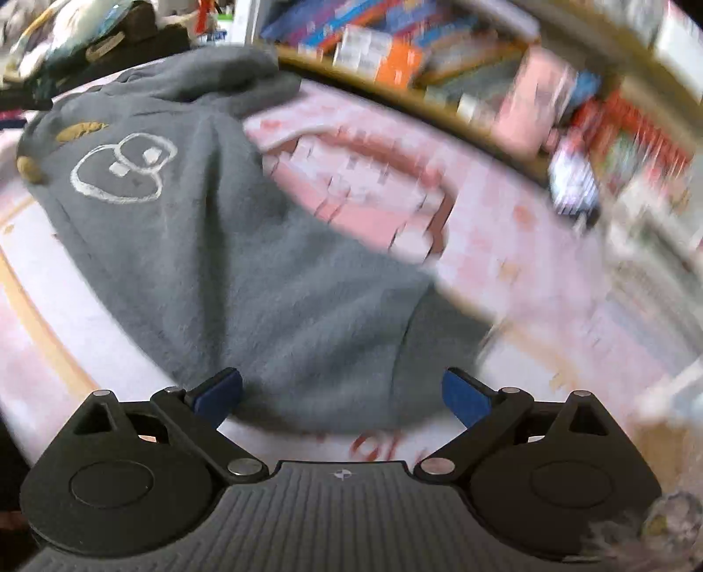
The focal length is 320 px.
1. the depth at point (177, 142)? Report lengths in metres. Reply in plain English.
About 0.271 m from the camera.
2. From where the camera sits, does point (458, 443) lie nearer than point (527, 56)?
Yes.
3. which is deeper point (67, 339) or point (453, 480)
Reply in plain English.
Probably point (67, 339).
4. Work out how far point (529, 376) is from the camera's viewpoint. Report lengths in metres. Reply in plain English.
I'd estimate 0.207 m.
